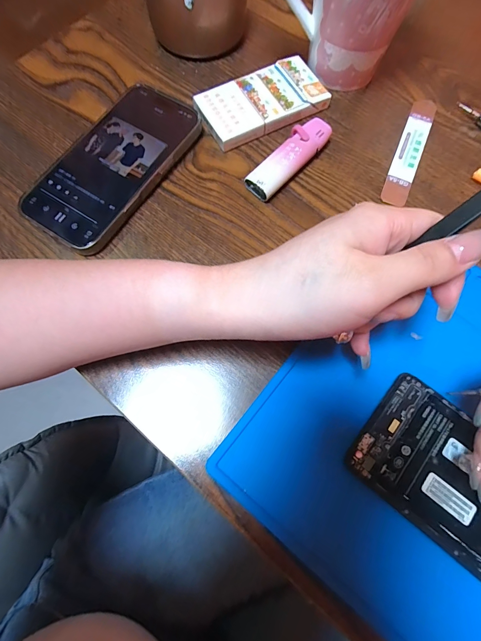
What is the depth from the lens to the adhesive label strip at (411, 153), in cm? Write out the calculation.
Opposite edges: (426, 100), (390, 205)
True size across the line of sight ~ 9.3 cm
Apparent size = sqrt((426 - 390)**2 + (205 - 100)**2) = 111 px
Focal length ~ 310 px
Depth = focal length * true size / apparent size = 310 * 9.3 / 111 = 26.0 cm
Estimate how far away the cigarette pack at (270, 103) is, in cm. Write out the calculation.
Opposite edges: (204, 126), (317, 78)
True size across the line of sight ~ 10.5 cm
Apparent size = sqrt((317 - 204)**2 + (126 - 78)**2) = 123 px
Depth = focal length * true size / apparent size = 310 * 10.5 / 123 = 26.5 cm
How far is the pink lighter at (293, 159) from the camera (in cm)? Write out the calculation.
Opposite edges: (252, 193), (324, 121)
True size across the line of sight ~ 8.2 cm
Apparent size = sqrt((324 - 252)**2 + (193 - 121)**2) = 102 px
Depth = focal length * true size / apparent size = 310 * 8.2 / 102 = 24.9 cm
